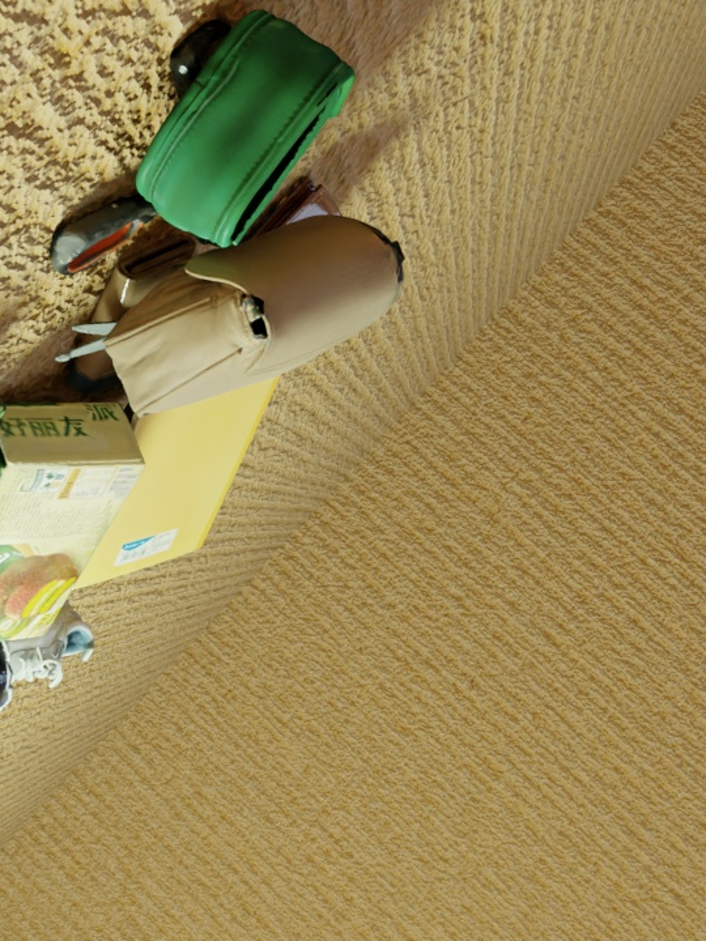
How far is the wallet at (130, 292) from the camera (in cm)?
88.3
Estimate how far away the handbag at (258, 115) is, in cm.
70.9
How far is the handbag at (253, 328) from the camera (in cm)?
80.9
